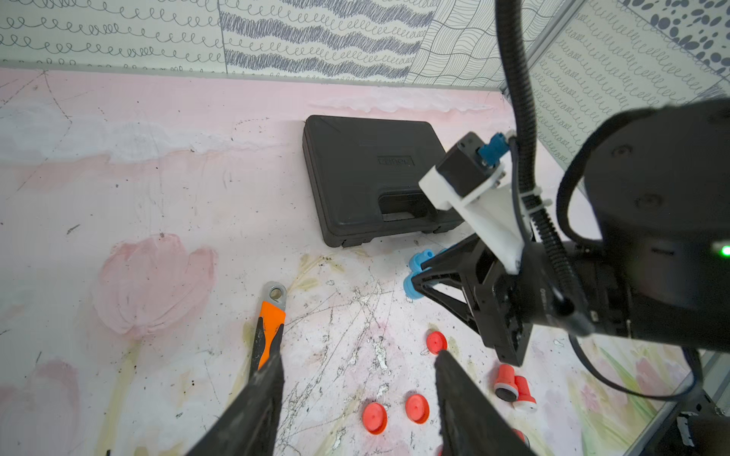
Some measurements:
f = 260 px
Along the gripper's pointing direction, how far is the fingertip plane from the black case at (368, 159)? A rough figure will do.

31 centimetres

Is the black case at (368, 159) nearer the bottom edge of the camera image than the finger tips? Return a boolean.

false

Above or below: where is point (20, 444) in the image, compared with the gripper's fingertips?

below

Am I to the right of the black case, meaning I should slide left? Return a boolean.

false

